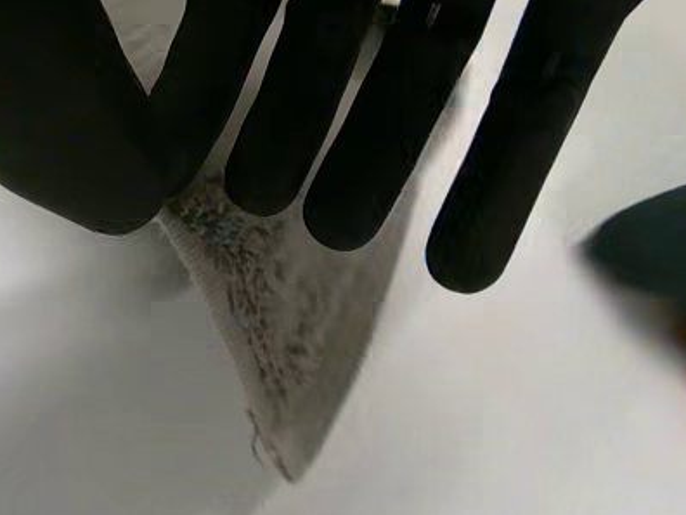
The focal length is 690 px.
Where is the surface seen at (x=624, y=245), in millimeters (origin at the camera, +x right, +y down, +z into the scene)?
(122, -5, 315)

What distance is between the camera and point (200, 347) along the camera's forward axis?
0.215 m

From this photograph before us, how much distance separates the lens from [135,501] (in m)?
0.185

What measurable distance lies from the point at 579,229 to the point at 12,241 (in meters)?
0.266

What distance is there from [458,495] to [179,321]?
114mm

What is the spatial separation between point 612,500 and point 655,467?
0.104 feet

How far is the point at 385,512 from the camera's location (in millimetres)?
224

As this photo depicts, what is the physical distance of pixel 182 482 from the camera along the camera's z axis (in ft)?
0.636

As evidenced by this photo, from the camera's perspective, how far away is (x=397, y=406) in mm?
246

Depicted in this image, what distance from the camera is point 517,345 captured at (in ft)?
0.955

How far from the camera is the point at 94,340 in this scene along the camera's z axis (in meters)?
0.199

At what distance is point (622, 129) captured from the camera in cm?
42.9

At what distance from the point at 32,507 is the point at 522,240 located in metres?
0.237

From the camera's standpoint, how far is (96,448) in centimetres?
18.5

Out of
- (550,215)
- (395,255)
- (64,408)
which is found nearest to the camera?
(64,408)

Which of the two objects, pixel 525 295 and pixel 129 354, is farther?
pixel 525 295

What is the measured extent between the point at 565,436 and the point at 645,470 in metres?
0.041

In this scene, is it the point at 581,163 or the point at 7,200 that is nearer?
the point at 7,200

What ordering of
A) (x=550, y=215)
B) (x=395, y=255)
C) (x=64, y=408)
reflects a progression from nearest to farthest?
(x=64, y=408)
(x=395, y=255)
(x=550, y=215)

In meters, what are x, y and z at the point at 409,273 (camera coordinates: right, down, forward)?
(0.026, 0.006, 0.279)

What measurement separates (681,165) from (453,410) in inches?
10.83

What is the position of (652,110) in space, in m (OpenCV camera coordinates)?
(0.196, -0.094, 0.463)

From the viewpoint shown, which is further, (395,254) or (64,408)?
(395,254)
